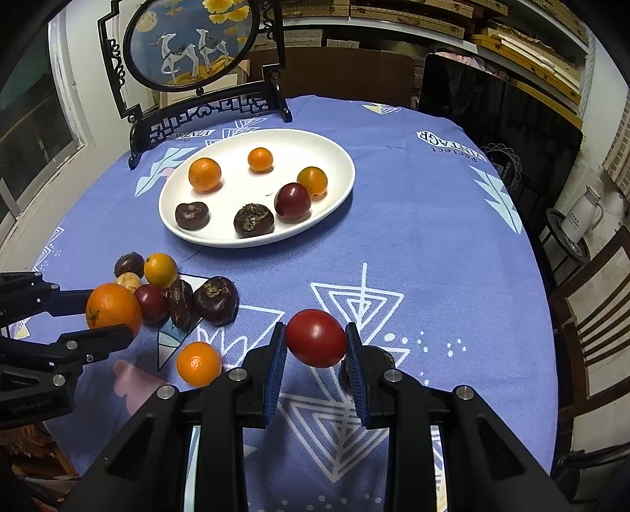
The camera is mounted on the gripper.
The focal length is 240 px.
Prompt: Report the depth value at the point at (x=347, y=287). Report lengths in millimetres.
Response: Approximately 221 mm.

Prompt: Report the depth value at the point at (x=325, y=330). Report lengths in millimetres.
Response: Approximately 108 mm.

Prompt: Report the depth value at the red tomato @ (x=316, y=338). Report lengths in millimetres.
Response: Approximately 107 mm.

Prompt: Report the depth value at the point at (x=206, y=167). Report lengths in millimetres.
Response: Approximately 269 mm.

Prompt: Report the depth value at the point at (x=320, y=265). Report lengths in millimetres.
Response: Approximately 235 mm.

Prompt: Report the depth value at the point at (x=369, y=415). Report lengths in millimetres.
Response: Approximately 61 mm.

